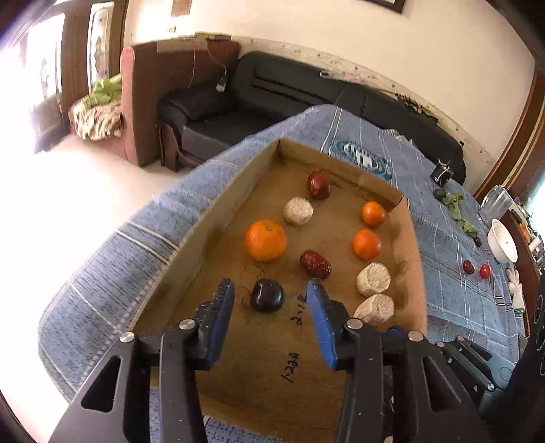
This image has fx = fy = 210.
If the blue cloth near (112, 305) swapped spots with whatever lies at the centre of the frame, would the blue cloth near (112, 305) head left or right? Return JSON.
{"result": "right"}
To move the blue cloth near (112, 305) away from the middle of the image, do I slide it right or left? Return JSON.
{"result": "left"}
